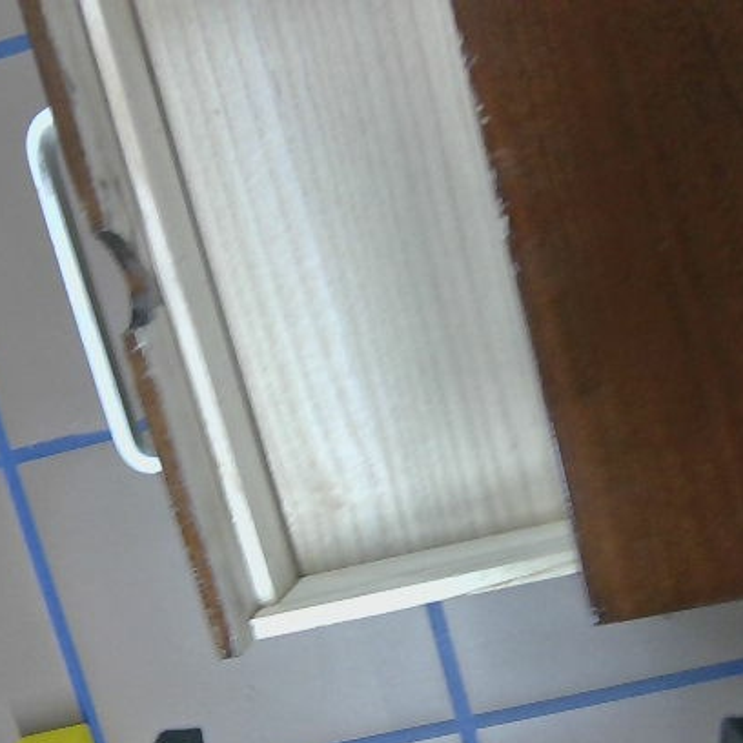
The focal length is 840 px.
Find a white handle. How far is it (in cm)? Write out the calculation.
Position in the image: (113, 414)
Opposite edges: (32, 118), (141, 470)
Span in the image = sqrt((141 - 32)^2 + (470 - 118)^2) = 368 px
True span: about 16.0 cm
Distance from the camera = focal length * true span / span in the image = 840 * 16.0 / 368 = 36.5 cm
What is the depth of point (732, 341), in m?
0.294
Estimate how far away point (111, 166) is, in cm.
34.3
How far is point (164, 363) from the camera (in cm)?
34.6
